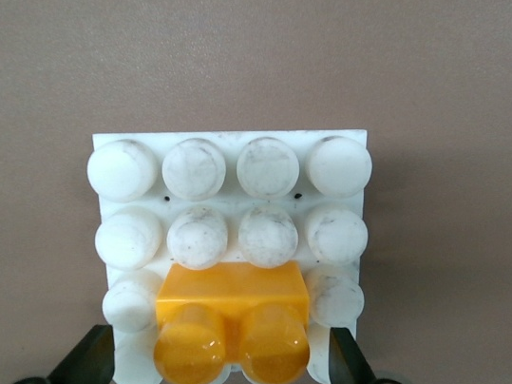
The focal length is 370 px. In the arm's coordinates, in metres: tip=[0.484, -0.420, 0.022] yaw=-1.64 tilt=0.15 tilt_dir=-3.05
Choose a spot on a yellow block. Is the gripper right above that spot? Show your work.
Yellow block: at (227, 313)
Where the gripper would land: (223, 335)
Gap right in the picture ≈ 0.003 m
Gap up in the picture ≈ 0.018 m
Picture right, in the arm's axes = (cos(yaw), sin(yaw)) = (cos(-1.64), sin(-1.64)) = (-0.069, -0.998)
Picture up, in the arm's axes = (-sin(yaw), cos(yaw)) = (0.998, -0.069)
Move = gap right × picture right + gap up × picture up = 0.003 × (-0.069, -0.998) + 0.018 × (0.998, -0.069) = (0.018, -0.004) m
New position = tip + move = (0.484, -0.420) + (0.018, -0.004) = (0.502, -0.424) m
Length of the move = √(0.018² + (-0.004)²) = 0.018 m
Lined up (within 0.02 m)? 0.018 < 0.02, so yes
